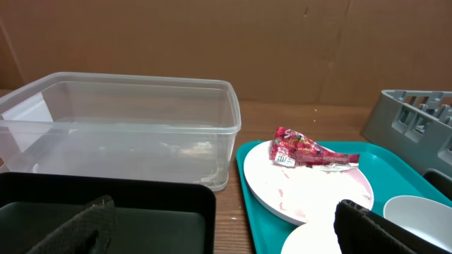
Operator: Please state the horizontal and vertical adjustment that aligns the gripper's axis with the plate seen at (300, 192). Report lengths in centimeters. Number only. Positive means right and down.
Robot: [10.5, 15.5]
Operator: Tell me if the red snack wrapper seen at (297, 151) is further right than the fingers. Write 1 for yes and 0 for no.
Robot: 1
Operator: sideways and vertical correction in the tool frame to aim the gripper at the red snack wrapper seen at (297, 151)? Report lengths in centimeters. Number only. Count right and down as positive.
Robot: [11.6, 12.7]
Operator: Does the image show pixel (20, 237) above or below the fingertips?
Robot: below
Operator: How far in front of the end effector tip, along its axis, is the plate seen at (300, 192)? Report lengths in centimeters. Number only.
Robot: 18.1
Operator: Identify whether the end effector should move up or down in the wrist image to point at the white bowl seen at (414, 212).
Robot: down
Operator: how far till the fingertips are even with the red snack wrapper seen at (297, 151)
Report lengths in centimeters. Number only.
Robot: 24.8
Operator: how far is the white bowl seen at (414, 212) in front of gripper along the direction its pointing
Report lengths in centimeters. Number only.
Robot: 13.5
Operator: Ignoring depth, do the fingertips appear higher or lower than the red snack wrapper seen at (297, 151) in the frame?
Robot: lower
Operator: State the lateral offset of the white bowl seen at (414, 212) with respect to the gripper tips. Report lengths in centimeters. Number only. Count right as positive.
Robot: 23.3
